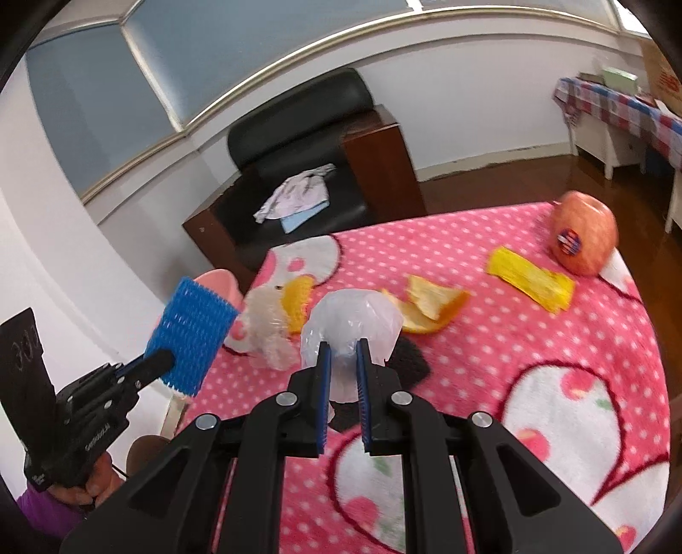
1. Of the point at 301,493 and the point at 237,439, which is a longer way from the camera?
the point at 301,493
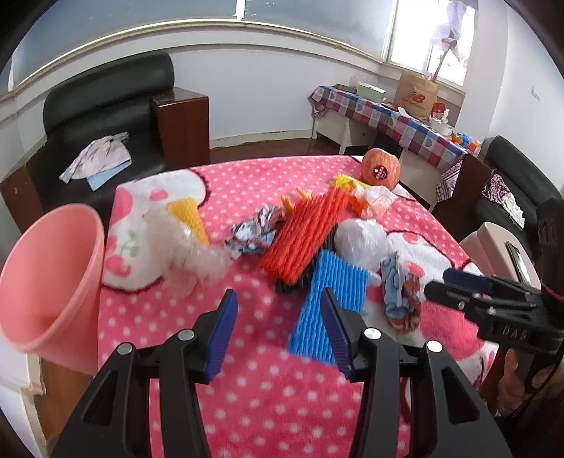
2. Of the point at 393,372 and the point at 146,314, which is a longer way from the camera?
the point at 146,314
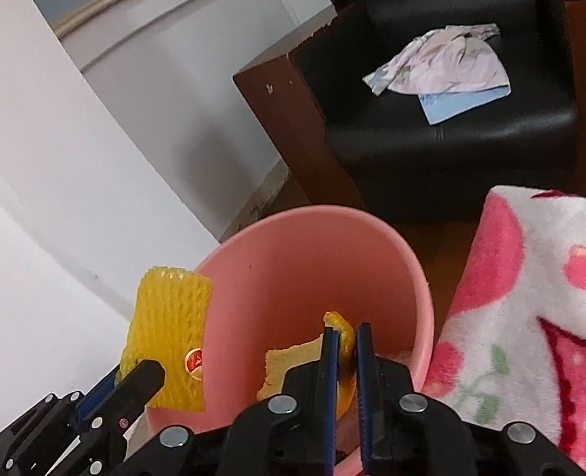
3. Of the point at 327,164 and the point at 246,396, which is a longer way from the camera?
the point at 327,164
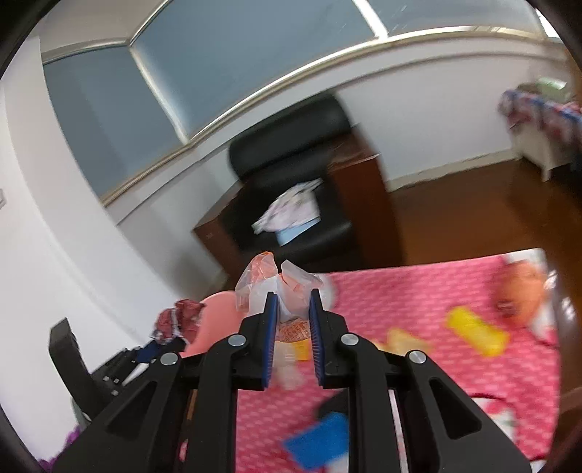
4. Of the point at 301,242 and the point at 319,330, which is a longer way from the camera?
the point at 301,242
